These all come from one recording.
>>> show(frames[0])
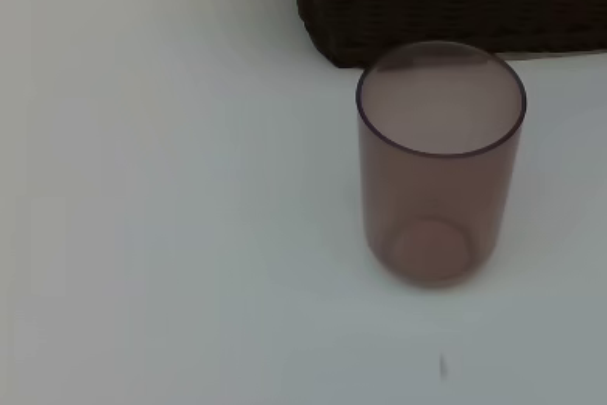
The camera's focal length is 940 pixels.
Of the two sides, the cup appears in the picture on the right.
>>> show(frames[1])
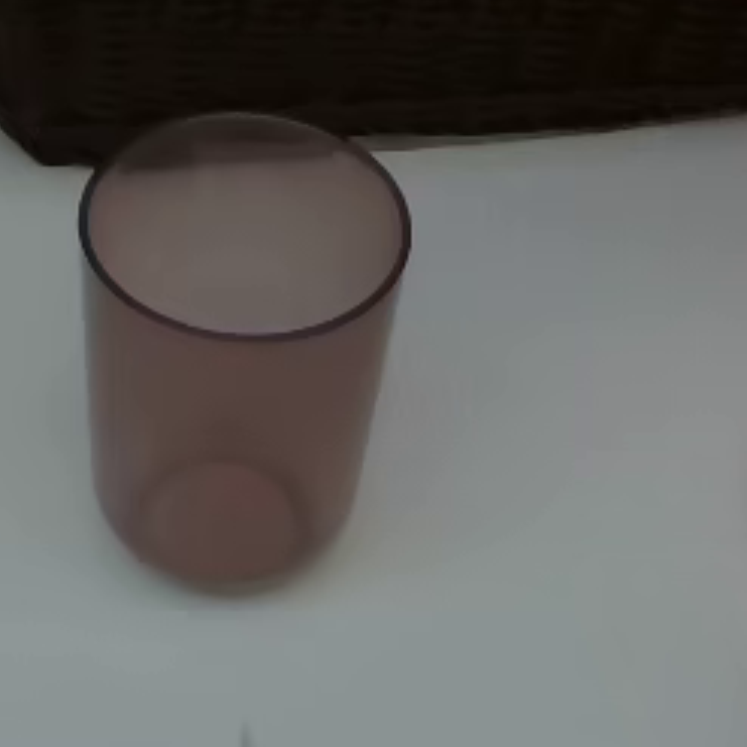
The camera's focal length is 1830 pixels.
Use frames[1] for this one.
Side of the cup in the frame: left.
